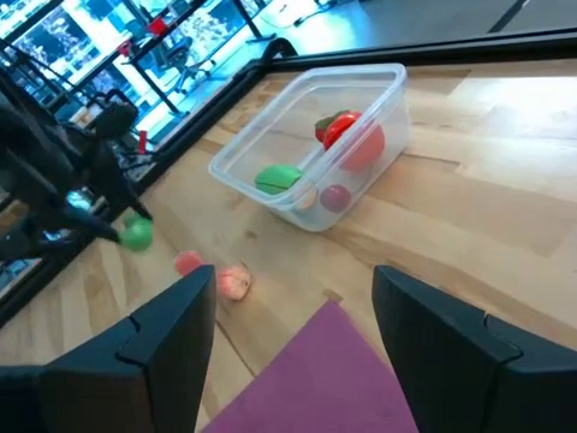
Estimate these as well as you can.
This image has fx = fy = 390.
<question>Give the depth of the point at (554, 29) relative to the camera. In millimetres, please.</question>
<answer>Approximately 337 mm.</answer>
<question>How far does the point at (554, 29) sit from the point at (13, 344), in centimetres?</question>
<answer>I get 75.6 cm.</answer>
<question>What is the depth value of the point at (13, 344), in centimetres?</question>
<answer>It's about 55.9 cm away.</answer>
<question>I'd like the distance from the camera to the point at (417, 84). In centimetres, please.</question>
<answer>The depth is 42.8 cm.</answer>
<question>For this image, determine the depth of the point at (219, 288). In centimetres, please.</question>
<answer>I'd estimate 35.0 cm.</answer>
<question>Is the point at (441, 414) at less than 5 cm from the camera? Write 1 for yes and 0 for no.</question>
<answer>0</answer>
